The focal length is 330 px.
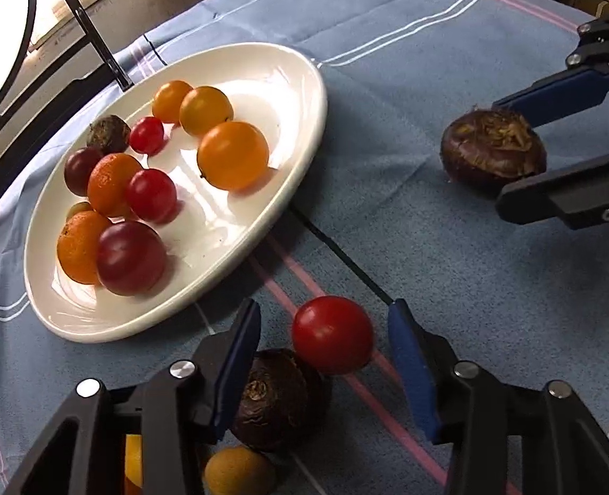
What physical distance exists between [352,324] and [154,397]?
0.070 metres

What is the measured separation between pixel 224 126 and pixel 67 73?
1.050m

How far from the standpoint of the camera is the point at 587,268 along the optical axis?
108 mm

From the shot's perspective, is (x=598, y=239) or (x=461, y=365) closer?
(x=461, y=365)

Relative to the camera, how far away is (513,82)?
175mm

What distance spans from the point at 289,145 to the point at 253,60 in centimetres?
10.6

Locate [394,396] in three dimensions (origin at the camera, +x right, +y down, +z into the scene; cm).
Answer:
(3.4, 5.9, 11.5)

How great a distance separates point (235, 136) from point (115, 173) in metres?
0.084

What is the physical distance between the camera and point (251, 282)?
161 millimetres

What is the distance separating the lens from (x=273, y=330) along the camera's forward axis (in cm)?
14.5

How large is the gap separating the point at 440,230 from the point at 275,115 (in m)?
0.134

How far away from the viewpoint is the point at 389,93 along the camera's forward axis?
7.82 inches

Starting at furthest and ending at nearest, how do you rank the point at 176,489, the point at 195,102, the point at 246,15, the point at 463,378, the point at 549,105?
the point at 246,15 → the point at 195,102 → the point at 549,105 → the point at 463,378 → the point at 176,489

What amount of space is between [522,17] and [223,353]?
359 millimetres

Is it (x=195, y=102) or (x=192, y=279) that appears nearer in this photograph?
(x=192, y=279)

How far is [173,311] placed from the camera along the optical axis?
12.5 centimetres

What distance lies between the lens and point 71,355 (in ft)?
0.552

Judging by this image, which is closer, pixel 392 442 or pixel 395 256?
pixel 392 442

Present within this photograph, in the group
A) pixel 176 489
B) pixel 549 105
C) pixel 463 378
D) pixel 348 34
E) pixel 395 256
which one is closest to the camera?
pixel 176 489

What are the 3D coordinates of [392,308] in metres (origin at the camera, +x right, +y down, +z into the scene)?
(0.031, 0.022, 0.111)

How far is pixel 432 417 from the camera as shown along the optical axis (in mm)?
66

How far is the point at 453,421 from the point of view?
0.205 feet

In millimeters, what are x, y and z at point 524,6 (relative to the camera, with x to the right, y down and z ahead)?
(225, -246, 208)
